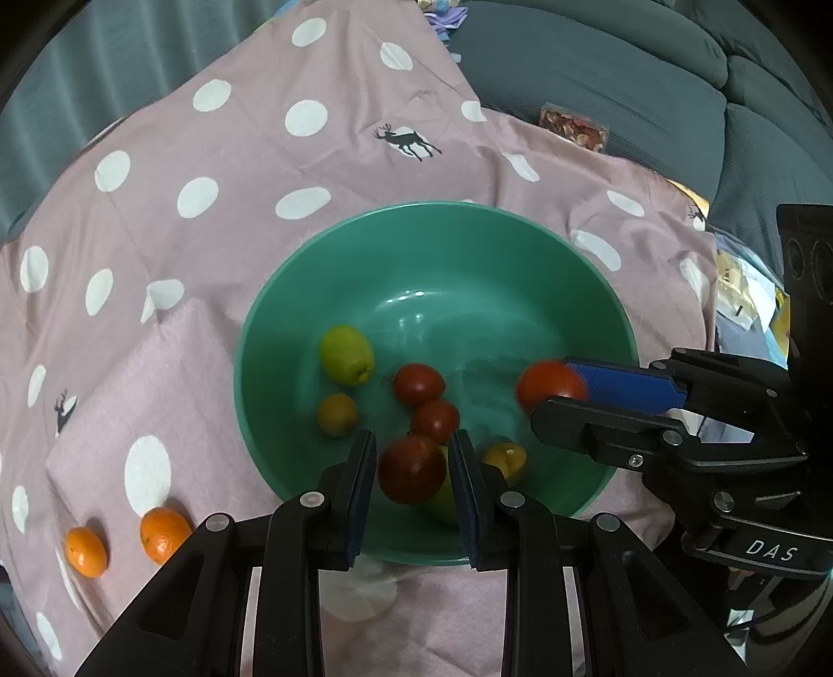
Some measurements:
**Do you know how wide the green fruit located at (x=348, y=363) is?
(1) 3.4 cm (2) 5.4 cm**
(1) 3.4 cm

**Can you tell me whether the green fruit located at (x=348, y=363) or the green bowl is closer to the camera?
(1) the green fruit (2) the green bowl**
(1) the green fruit

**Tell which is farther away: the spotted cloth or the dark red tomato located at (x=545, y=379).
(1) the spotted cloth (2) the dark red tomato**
(1) the spotted cloth

